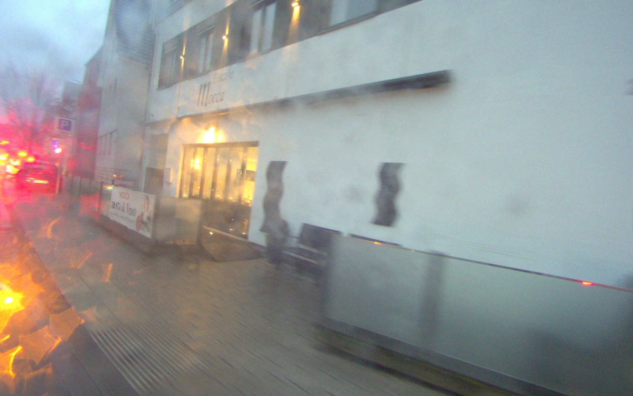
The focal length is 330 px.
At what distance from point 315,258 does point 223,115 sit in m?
5.14

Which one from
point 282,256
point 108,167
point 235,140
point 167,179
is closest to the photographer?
point 282,256

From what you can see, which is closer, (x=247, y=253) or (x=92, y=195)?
(x=247, y=253)

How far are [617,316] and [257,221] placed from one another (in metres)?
6.33

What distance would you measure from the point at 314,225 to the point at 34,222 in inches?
296

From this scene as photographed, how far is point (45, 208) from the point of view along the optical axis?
1106 centimetres

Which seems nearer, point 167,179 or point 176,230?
point 176,230

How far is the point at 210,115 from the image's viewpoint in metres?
9.37

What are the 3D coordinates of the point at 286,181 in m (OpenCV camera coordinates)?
(-0.69, -0.54, 7.09)

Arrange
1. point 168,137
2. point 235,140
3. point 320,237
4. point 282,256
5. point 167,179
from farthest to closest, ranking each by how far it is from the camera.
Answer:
point 168,137
point 167,179
point 235,140
point 282,256
point 320,237

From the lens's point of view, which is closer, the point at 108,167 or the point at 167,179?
the point at 167,179

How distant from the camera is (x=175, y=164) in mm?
11090

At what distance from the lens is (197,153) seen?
34.1 ft

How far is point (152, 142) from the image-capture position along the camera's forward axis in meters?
13.0

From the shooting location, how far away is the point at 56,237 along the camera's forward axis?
6.95m

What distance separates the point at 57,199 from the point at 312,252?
1302cm

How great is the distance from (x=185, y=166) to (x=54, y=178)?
365 inches

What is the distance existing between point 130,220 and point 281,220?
3298mm

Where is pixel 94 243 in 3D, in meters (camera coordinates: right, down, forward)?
(-4.73, 0.74, 6.89)

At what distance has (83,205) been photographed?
1090cm

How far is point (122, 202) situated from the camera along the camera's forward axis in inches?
297

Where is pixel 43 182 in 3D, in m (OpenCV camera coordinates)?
(-13.35, -1.15, 15.83)

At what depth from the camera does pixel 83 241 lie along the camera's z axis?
22.5ft
